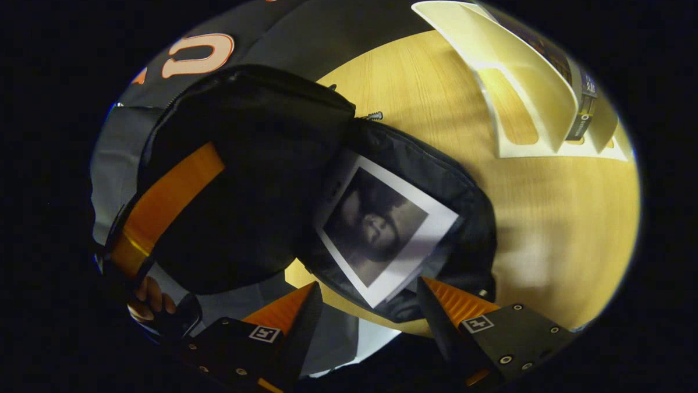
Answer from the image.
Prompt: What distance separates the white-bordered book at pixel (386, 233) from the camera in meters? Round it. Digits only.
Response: 0.24

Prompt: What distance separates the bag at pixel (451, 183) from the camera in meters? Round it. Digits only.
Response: 0.20

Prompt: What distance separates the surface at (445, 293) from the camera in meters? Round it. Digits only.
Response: 0.10

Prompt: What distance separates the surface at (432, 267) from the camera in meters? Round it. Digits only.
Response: 0.20

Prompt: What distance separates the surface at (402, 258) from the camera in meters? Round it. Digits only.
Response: 0.22

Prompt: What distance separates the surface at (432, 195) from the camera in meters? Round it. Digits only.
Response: 0.21

